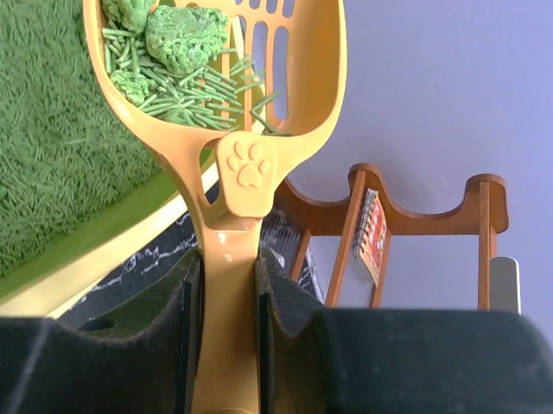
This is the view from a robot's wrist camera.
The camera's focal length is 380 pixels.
Point [18, 41] has a depth from the camera of 10.6 inches.
Point [42, 354] is at a depth of 1.4 inches.
The depth of point [528, 61] is 18.1 inches.
The distance from the camera to point [0, 309] comes out to 7.1 inches.
In this image, point [400, 199] is behind point [454, 52] by roughly 4.3 inches.
